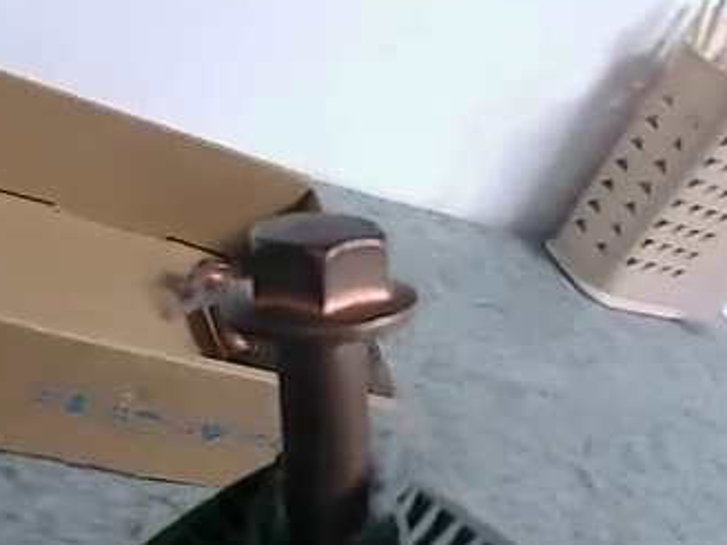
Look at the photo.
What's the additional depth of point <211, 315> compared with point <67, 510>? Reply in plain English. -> 0.121 metres behind.
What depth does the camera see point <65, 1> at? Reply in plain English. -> Estimated at 0.447 metres.
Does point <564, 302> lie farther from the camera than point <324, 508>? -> yes
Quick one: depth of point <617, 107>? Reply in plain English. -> 0.600 metres from the camera.
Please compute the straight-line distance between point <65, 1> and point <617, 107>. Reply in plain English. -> Around 0.320 metres, point to point.
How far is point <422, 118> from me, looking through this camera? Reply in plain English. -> Approximately 0.554 metres.
